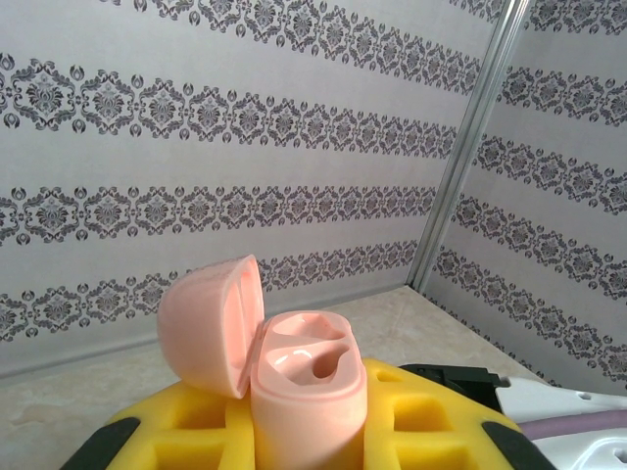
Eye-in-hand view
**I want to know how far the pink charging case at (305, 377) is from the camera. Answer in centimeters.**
7.4

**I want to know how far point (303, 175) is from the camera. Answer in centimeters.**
63.9

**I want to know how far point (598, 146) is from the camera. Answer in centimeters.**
65.4

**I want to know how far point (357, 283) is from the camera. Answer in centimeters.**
85.6

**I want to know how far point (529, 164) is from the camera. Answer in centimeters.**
74.5

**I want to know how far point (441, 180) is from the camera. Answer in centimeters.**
87.2

